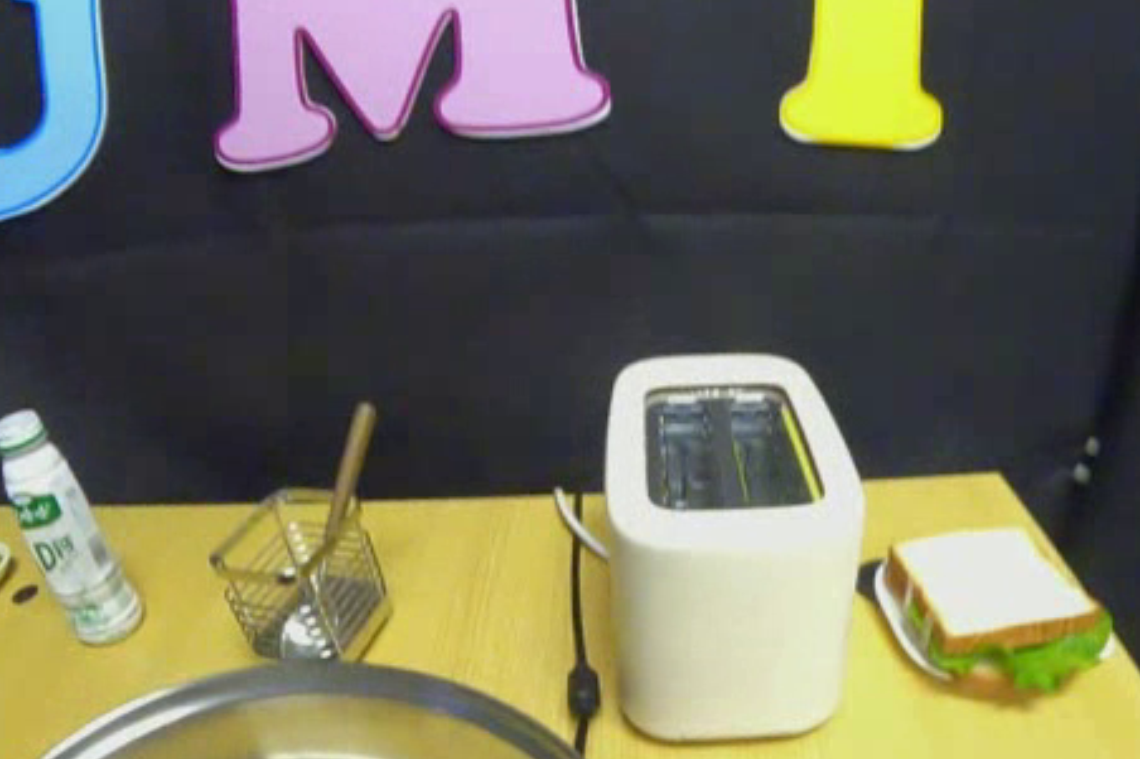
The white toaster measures 115 millimeters across.
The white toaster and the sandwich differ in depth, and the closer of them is the white toaster.
